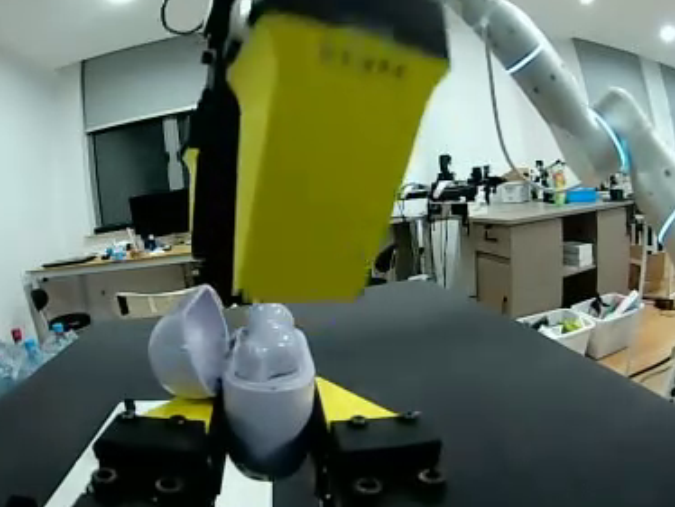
In the depth comparison of point (71, 107) and the case at pixel (253, 372), the closer one is the case at pixel (253, 372).
From where the picture was taken, point (562, 269) is about 1738mm away.
Point (412, 231) has a depth from the camera of 2654mm.
Depth-wise, of point (466, 302) and point (165, 156), the nearer is point (466, 302).
